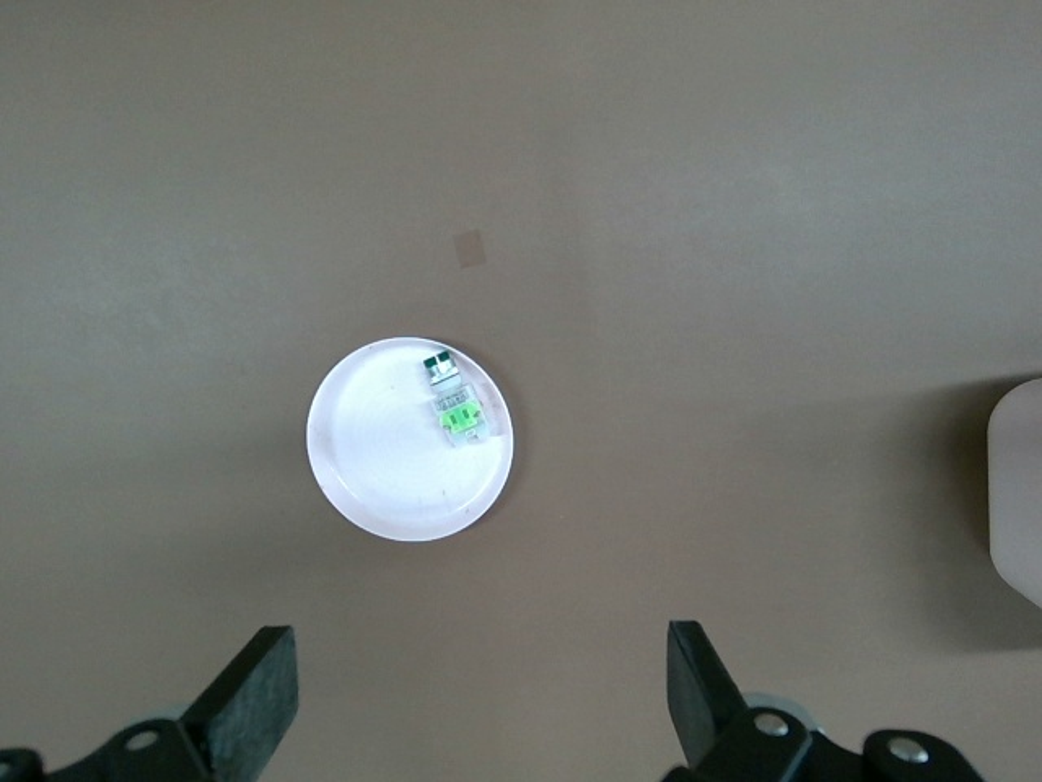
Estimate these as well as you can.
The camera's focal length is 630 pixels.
Determine the physical width of the round white plate @ 388,468.
A. 385 millimeters
B. 185 millimeters
B.

What's the depth to the round white plate @ 388,468?
A. 580 millimeters
B. 1488 millimeters
C. 929 millimeters
A.

